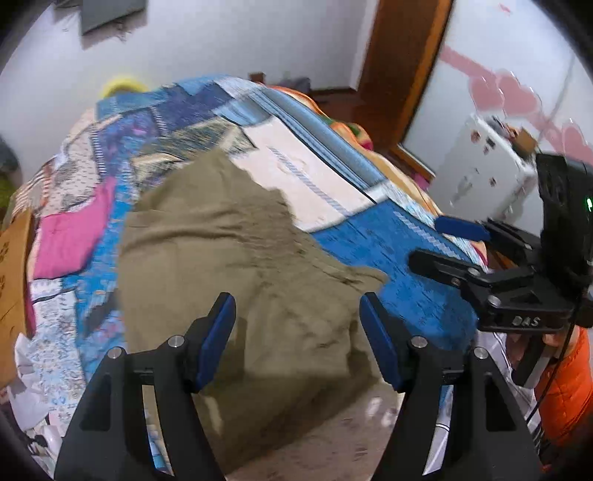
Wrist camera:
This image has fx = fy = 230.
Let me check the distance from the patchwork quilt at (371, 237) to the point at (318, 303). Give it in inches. 6.4 in
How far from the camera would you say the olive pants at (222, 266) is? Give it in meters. 0.168 m
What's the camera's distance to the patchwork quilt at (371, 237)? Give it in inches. 11.7 in
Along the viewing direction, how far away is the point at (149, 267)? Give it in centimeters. 16.0 cm
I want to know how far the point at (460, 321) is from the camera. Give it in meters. 0.212 m
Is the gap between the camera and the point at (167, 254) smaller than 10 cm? no
